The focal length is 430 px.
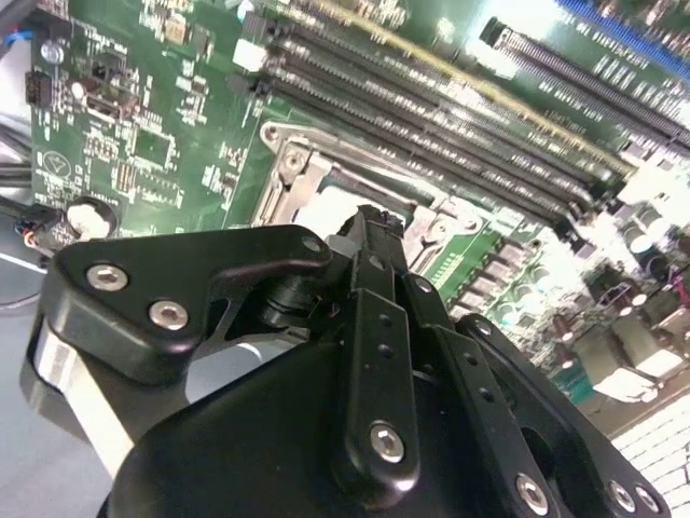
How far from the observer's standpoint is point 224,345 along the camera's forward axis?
0.319ft

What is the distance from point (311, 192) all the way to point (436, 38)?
7.4 cm

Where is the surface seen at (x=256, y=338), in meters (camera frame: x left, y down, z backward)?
(0.021, 0.020, -0.104)

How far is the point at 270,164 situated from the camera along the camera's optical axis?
18.2 centimetres

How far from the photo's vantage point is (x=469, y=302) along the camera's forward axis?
0.209m

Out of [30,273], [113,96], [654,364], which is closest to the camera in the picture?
[113,96]

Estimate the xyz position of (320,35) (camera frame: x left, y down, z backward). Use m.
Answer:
(0.008, -0.077, -0.148)

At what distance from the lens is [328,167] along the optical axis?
17.4 centimetres

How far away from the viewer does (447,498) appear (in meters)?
0.066

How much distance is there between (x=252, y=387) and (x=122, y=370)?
0.068 feet

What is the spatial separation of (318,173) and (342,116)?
0.080ft

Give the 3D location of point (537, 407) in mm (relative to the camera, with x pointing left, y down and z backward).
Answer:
(-44, 34, -97)

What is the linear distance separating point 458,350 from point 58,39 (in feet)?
0.589

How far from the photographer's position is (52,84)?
6.68 inches

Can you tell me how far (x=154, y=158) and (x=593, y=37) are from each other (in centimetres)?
17.5

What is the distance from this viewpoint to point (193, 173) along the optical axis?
187mm

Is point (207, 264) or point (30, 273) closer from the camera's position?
point (207, 264)

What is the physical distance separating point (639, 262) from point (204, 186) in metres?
0.200

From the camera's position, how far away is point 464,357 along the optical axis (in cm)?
9.1

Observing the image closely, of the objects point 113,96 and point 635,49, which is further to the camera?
point 113,96

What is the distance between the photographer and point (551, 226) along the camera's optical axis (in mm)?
182

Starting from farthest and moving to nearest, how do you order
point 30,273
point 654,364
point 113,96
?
point 30,273
point 654,364
point 113,96
